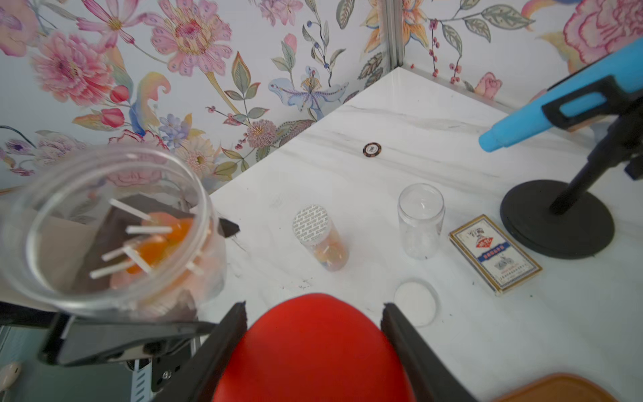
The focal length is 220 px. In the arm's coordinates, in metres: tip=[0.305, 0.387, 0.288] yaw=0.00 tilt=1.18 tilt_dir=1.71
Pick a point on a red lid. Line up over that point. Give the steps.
Red lid: at (313, 347)
Spot straight below the gripper: (315, 320)
Error right in the image ≈ 0.005 m
Error up in the image ≈ -0.010 m
Image right, in the arm's axes = (cos(yaw), sin(yaw)) = (cos(0.00), sin(0.00)) = (1.000, 0.000)
Image up, in the arm's axes = (-sin(yaw), cos(yaw)) = (0.000, 1.000)
Move = error right · image right + error up · image up = 0.005 · (1.000, 0.000) + (-0.010) · (0.000, 1.000) = (0.005, -0.010) m
Target = tip + move = (0.305, 0.387) + (0.005, -0.010) = (0.310, 0.377) m
Distance to move = √(0.005² + (-0.010)²) = 0.011 m
Already lined up (within 0.02 m)? 0.011 < 0.02, so yes
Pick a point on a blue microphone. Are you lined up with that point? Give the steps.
Blue microphone: at (526, 126)
Spot straight below the gripper: (315, 320)
Error right in the image ≈ 0.199 m
Error up in the image ≈ 0.181 m
Image right, in the arm's axes = (cos(yaw), sin(yaw)) = (cos(0.00), sin(0.00)) = (1.000, 0.000)
Image up, in the arm's axes = (-sin(yaw), cos(yaw)) = (0.000, 1.000)
Move = error right · image right + error up · image up = 0.199 · (1.000, 0.000) + 0.181 · (0.000, 1.000) = (0.199, 0.181) m
Target = tip + move = (0.305, 0.387) + (0.199, 0.181) = (0.504, 0.568) m
Distance to move = √(0.199² + 0.181²) = 0.269 m
Lined up (within 0.02 m)? 0.269 ≥ 0.02, so no
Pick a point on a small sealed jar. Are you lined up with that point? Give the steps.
Small sealed jar: at (321, 240)
Spot straight below the gripper: (315, 320)
Error right in the image ≈ -0.044 m, after correcting for the viewing angle (in raw pixels, the point is right of the landing spot)
Error up in the image ≈ 0.126 m
Image right, in the arm's axes = (cos(yaw), sin(yaw)) = (cos(0.00), sin(0.00)) = (1.000, 0.000)
Image up, in the arm's axes = (-sin(yaw), cos(yaw)) = (0.000, 1.000)
Move = error right · image right + error up · image up = -0.044 · (1.000, 0.000) + 0.126 · (0.000, 1.000) = (-0.044, 0.126) m
Target = tip + move = (0.305, 0.387) + (-0.044, 0.126) = (0.261, 0.513) m
Distance to move = √((-0.044)² + 0.126²) = 0.133 m
Lined up (within 0.02 m)? 0.133 ≥ 0.02, so no
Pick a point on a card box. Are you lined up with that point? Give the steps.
Card box: at (493, 254)
Spot straight below the gripper: (315, 320)
Error right in the image ≈ 0.173 m
Error up in the image ≈ 0.116 m
Image right, in the arm's axes = (cos(yaw), sin(yaw)) = (cos(0.00), sin(0.00)) = (1.000, 0.000)
Image up, in the arm's axes = (-sin(yaw), cos(yaw)) = (0.000, 1.000)
Move = error right · image right + error up · image up = 0.173 · (1.000, 0.000) + 0.116 · (0.000, 1.000) = (0.173, 0.116) m
Target = tip + move = (0.305, 0.387) + (0.173, 0.116) = (0.478, 0.503) m
Distance to move = √(0.173² + 0.116²) = 0.208 m
Lined up (within 0.02 m)? 0.208 ≥ 0.02, so no
